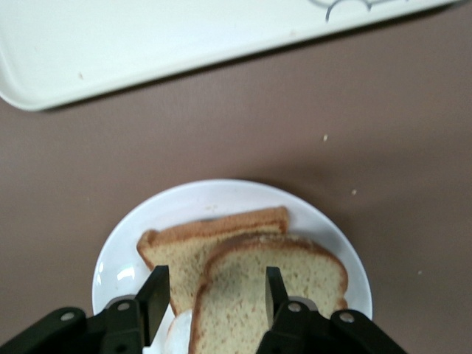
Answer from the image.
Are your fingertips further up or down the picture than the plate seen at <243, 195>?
Down.
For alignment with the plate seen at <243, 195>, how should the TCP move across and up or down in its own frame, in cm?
Right: 1.5 cm; up: 4.2 cm.
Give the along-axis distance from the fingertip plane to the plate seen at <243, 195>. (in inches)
1.9 in.
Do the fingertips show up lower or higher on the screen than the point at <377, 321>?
Higher.
